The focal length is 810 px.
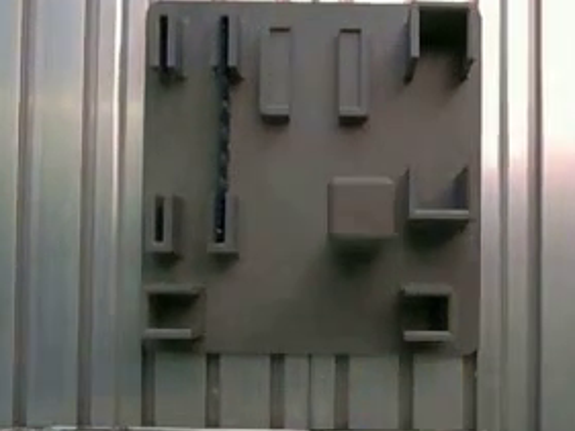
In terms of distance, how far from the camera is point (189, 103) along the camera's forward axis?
512 millimetres

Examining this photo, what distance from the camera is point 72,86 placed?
0.528m

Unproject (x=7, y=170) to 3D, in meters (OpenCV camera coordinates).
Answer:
(-0.172, -0.026, 0.524)

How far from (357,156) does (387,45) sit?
2.78 inches

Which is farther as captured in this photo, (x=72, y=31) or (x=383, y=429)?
(x=72, y=31)

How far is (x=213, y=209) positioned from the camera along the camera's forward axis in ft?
1.619

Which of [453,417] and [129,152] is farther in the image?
[129,152]

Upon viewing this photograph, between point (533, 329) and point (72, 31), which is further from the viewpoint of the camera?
point (72, 31)

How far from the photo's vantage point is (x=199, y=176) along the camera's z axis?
0.505 metres

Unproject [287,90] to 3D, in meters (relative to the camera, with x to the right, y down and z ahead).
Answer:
(0.001, -0.074, 0.500)

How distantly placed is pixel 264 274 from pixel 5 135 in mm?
184

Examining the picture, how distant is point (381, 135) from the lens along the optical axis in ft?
1.641

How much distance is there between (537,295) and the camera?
19.27 inches

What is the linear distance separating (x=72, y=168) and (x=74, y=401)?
0.144 m

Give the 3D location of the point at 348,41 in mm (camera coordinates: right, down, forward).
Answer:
(38, -104, 502)

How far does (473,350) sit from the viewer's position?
0.483 m

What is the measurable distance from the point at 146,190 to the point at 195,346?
0.326 ft

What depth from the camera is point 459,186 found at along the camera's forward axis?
0.480 m

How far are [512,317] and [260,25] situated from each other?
236 millimetres

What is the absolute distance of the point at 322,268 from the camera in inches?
19.42

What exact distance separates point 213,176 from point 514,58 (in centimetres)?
20.2
